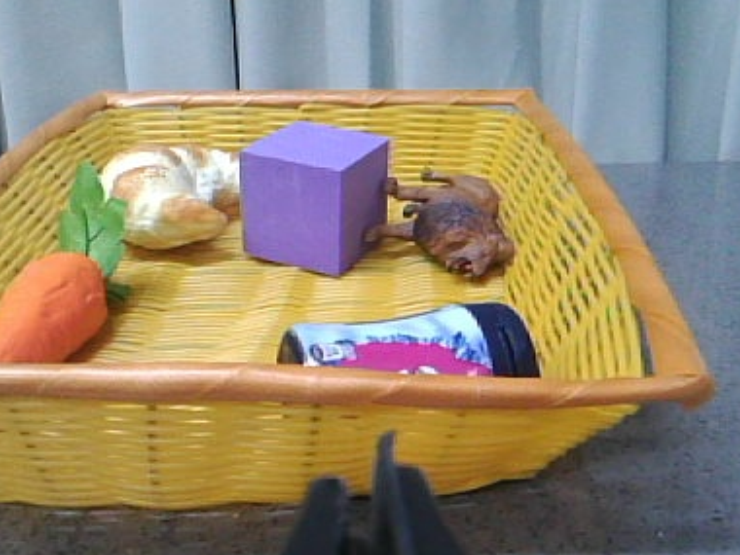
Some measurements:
1. Turning the image 90 degrees counterclockwise, in which half would the toy carrot land, bottom or top?
(1) top
(2) bottom
2
2. If a laser pointer held at the purple block at pixel x=310, y=180 put its dot on the toy carrot, in which direction across the image was it shining, left or right?
(1) left
(2) right
1
